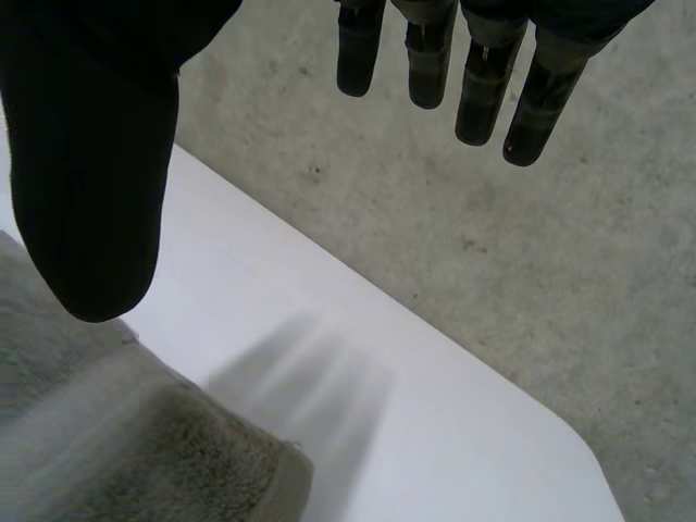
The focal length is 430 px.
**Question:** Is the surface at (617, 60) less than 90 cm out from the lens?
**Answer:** Yes.

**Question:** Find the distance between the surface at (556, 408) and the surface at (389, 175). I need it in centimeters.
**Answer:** 33.8

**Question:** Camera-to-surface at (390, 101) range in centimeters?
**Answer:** 49.1

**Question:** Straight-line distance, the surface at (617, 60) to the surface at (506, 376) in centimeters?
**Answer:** 36.0

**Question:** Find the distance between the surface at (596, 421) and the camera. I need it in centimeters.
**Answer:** 49.3

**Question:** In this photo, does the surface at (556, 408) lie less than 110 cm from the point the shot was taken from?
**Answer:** Yes.

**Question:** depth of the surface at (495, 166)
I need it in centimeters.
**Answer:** 47.3

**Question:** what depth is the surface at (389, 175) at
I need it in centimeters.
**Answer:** 50.7

